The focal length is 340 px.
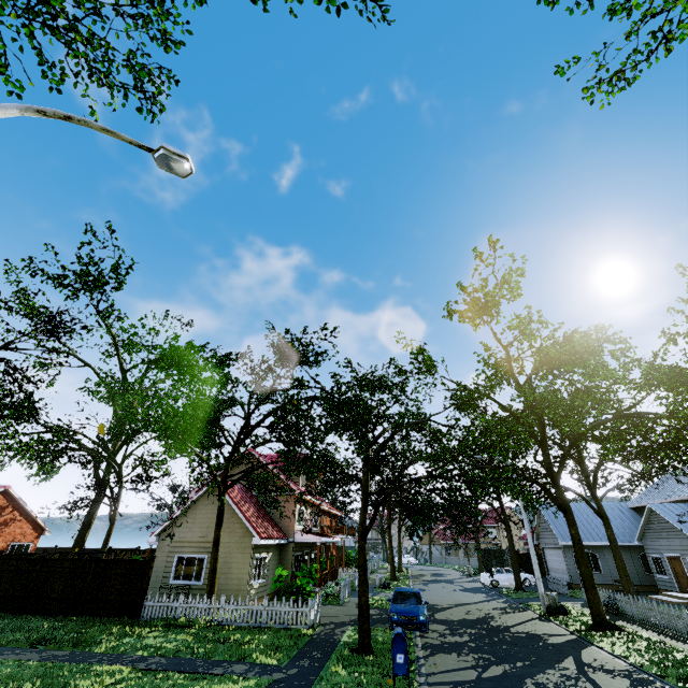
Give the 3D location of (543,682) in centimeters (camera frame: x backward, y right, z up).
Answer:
(-989, 573, -972)

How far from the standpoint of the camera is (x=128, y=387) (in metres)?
30.8

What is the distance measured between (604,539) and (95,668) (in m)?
35.3

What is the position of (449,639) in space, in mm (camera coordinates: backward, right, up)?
(-14242, 4384, -12217)

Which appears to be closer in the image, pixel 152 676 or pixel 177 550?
pixel 152 676

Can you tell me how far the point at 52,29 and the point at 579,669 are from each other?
2822 cm

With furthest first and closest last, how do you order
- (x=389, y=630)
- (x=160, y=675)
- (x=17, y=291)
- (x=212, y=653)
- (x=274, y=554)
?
(x=17, y=291)
(x=274, y=554)
(x=389, y=630)
(x=212, y=653)
(x=160, y=675)

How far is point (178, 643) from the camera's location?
41.1ft

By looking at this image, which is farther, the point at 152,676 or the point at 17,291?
the point at 17,291

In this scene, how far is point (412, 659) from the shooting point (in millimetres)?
11336

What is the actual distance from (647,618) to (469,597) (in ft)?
36.1

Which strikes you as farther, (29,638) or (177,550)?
(177,550)

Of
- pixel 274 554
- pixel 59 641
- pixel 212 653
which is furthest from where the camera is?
pixel 274 554

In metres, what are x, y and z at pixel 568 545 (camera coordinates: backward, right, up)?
(-29.14, 18.99, -17.07)

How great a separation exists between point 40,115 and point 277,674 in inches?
551

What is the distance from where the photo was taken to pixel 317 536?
23.9 meters

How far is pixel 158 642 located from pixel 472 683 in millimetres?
10916

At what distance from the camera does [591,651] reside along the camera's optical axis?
12789mm

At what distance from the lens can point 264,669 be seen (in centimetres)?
1041

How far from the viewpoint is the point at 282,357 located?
1600 centimetres

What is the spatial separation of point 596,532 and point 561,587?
6.75 metres

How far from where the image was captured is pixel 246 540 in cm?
1991

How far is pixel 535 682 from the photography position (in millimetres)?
9891
